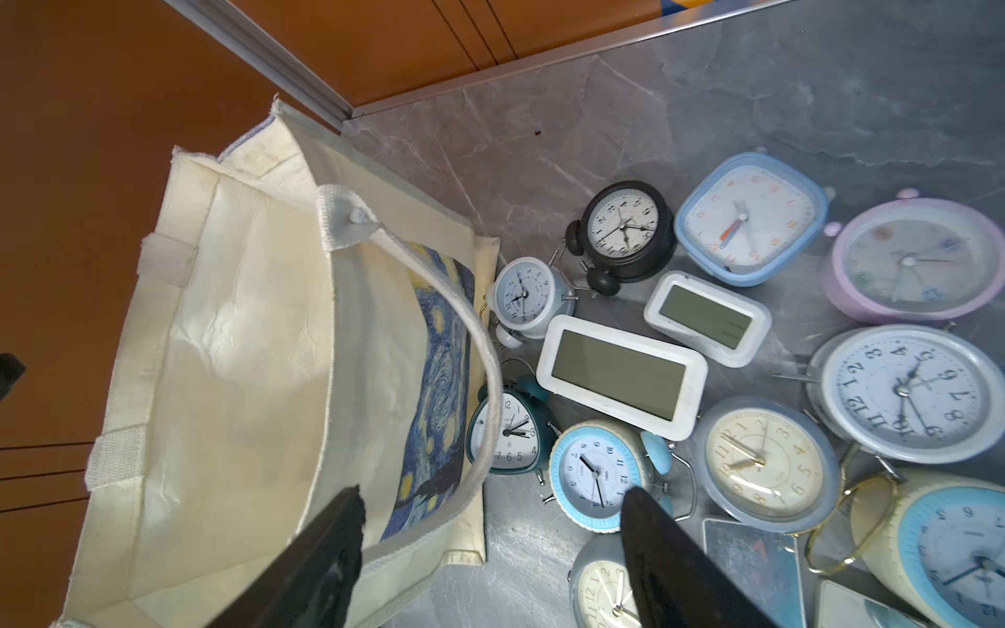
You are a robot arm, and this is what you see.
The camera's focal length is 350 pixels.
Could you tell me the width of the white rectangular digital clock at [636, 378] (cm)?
About 7.0cm.
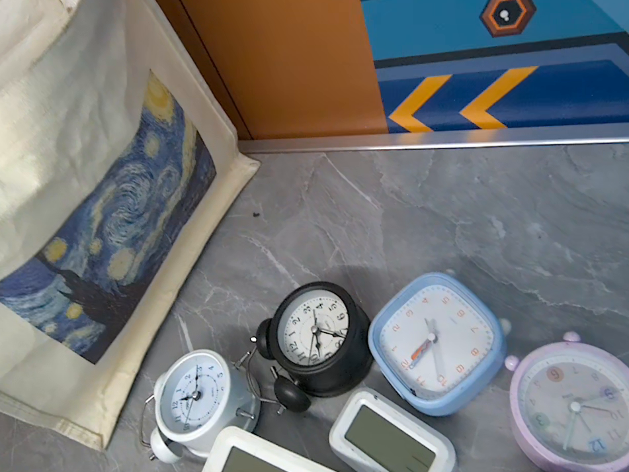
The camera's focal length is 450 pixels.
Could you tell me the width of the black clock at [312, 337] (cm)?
About 8.5cm.
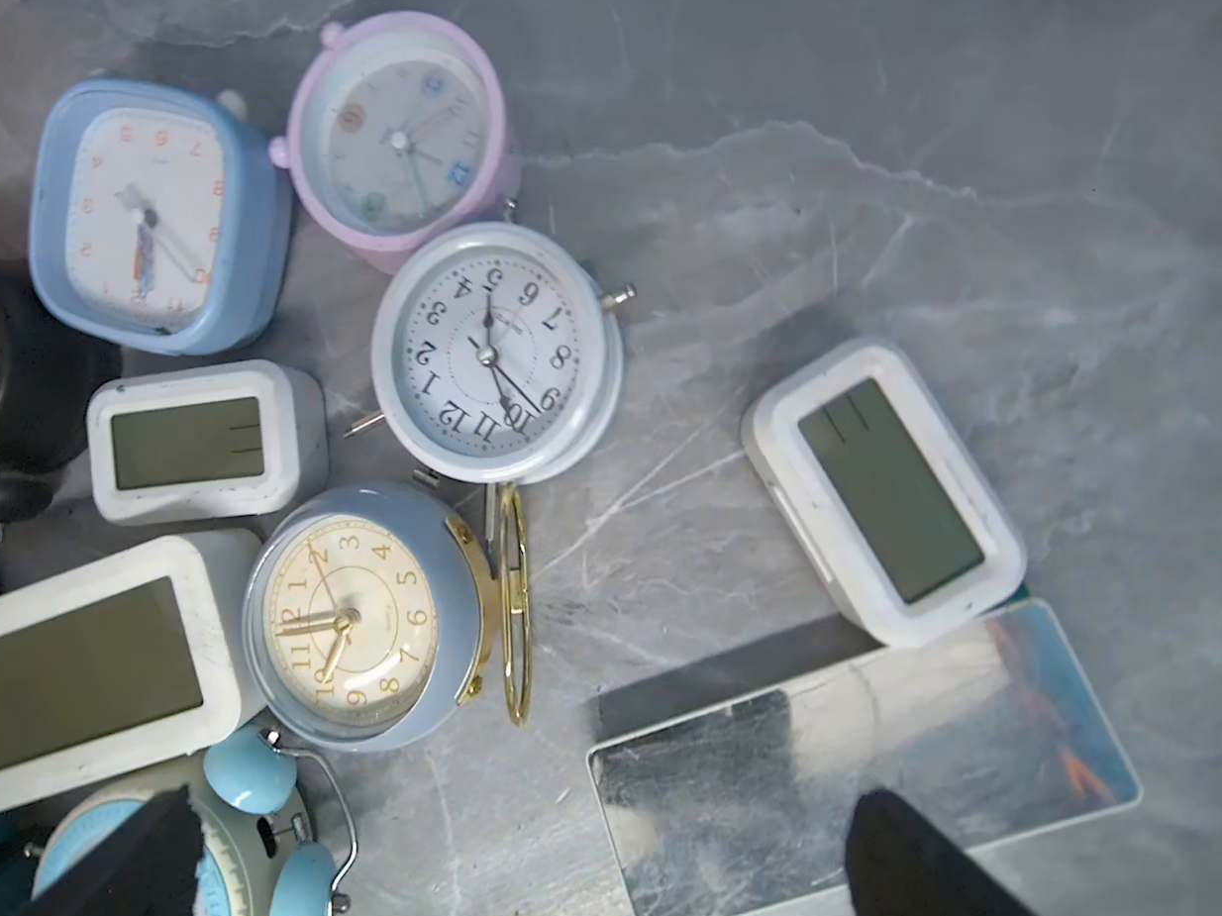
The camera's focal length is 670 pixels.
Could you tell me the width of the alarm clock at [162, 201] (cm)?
About 10.0cm.
